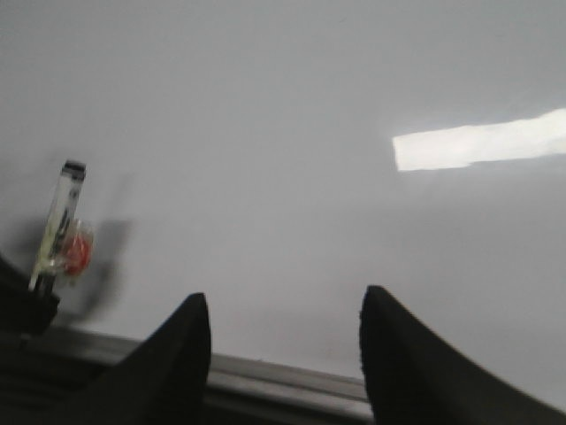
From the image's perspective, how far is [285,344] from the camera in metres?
0.279

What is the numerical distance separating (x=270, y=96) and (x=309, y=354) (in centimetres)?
18.2

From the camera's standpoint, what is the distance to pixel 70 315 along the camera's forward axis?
13.78 inches

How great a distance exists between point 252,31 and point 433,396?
0.324 metres

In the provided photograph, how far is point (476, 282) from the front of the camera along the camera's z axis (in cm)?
23.9

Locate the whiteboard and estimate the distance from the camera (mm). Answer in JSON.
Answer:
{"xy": [291, 133], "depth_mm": 307}

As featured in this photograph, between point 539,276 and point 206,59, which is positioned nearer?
point 539,276

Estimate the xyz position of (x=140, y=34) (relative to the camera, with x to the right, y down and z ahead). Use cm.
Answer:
(-13.2, -15.1, 39.3)

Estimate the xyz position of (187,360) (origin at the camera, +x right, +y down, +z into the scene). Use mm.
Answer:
(-20, 32, 90)

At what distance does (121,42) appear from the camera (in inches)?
15.78

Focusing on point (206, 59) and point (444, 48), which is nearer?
point (444, 48)

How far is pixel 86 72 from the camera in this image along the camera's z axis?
1.350ft

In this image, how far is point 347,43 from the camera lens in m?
0.305

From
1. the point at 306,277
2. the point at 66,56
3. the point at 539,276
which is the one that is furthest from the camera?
the point at 66,56

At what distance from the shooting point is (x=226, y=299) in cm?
30.4

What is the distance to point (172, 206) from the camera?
0.337 metres

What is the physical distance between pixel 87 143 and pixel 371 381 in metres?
0.360

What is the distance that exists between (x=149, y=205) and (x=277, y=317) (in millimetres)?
139

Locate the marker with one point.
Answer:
(58,221)
